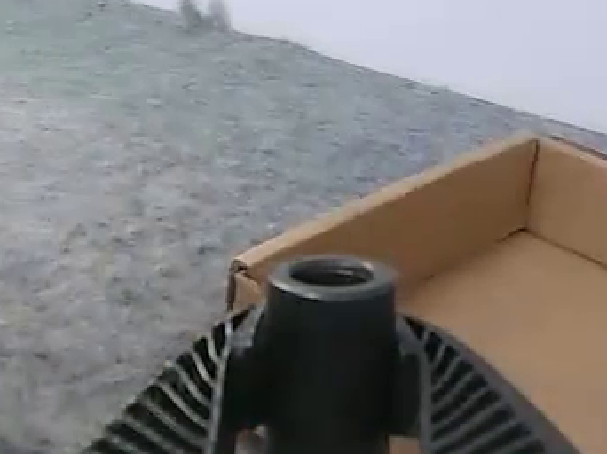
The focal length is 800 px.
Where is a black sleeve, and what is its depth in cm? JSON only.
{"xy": [322, 417], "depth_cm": 11.7}
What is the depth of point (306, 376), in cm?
11.6
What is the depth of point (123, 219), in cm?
29.6
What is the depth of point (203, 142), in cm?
36.1
